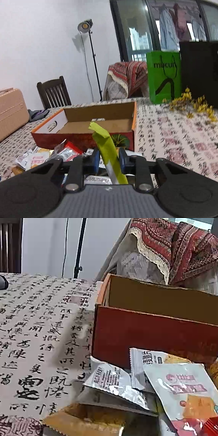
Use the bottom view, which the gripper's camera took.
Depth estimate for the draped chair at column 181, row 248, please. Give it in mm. Its depth is about 1218 mm.
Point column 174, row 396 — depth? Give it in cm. It's roughly 22.1 cm from the lens.
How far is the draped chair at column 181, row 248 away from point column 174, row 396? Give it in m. roughly 1.110 m
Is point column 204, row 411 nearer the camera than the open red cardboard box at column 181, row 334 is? yes
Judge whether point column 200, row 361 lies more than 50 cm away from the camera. no
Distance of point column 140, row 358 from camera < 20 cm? no
